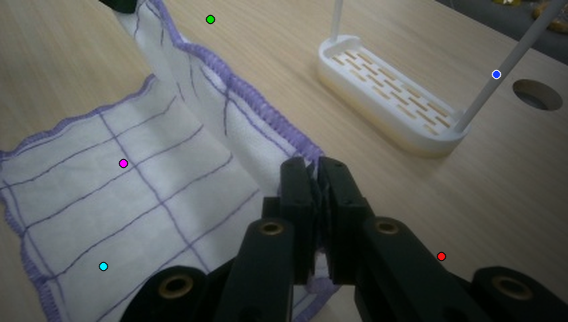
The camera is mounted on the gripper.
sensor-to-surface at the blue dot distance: 19.8 centimeters.
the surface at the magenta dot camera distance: 24.2 centimeters.
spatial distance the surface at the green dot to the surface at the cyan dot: 30.8 centimeters.
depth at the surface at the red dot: 20.8 centimeters.
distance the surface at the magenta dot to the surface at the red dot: 25.8 centimeters.
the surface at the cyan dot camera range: 19.5 centimeters.
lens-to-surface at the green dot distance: 37.1 centimeters.
